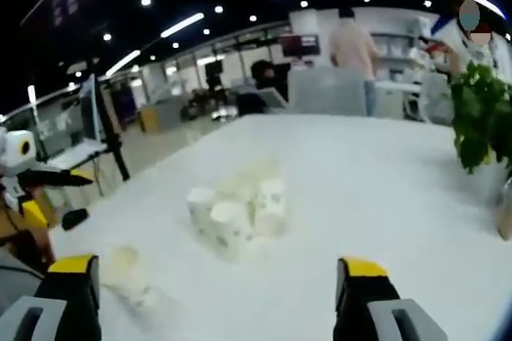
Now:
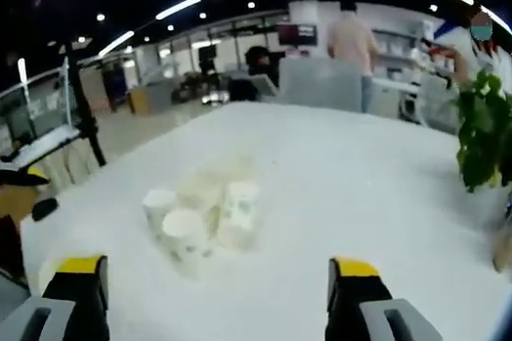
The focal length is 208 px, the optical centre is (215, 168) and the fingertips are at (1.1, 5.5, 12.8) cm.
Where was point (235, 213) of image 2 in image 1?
[269, 204]
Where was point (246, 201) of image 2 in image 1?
[277, 194]
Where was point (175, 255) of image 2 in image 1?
[221, 240]
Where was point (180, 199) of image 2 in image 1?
[219, 196]
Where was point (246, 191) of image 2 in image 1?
[275, 188]
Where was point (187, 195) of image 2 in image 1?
[226, 192]
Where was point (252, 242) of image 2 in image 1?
[284, 229]
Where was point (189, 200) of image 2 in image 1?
[228, 196]
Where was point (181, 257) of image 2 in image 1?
[227, 241]
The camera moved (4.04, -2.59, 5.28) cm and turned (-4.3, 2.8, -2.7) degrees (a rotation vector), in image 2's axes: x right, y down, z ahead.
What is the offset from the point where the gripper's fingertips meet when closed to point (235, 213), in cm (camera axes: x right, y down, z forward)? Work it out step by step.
In image 1: (269, 204)
Lens distortion: small
Corrected for the turn = (269, 204) rotated by (4.3, -2.8, 2.7) degrees = (256, 190)
Parallax in y = 190 - 213 = -23 px
Pixels from centre = 190 - 168 = 22 px
Depth = (focal length * move down - pixels from centre * move ahead) / parallax = (208 * (-2.59) - 22 * 5.28) / (-23) = (-538.72 - 116.16) / (-23) = -654.88 / (-23) = 28.5 cm
Right of the camera = (x - centre x) * depth / focal length = (235 - 215) * 28.5 / 208 = 2.7 cm
Down from the camera = (y - centre y) * depth / focal length = (213 - 168) * 28.5 / 208 = 6.2 cm
From the fingertips = (right, down, depth) - fingertips = (2.7, 6.2, 28.5) - (1.1, 5.5, 12.8) = (1.6, 0.7, 15.7) cm
Between the fingers? no
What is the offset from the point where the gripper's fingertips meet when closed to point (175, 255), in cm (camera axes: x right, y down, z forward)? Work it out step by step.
In image 1: (221, 240)
Lens distortion: too large to triangulate
Depth ≈ 24.1 cm
Right of the camera ≈ -5.0 cm
Down from the camera ≈ 10.9 cm
From the fingertips = (right, down, depth) - fingertips = (-5.0, 10.9, 24.1) - (1.1, 5.5, 12.8) = (-6.1, 5.4, 11.3) cm
Between the fingers? no
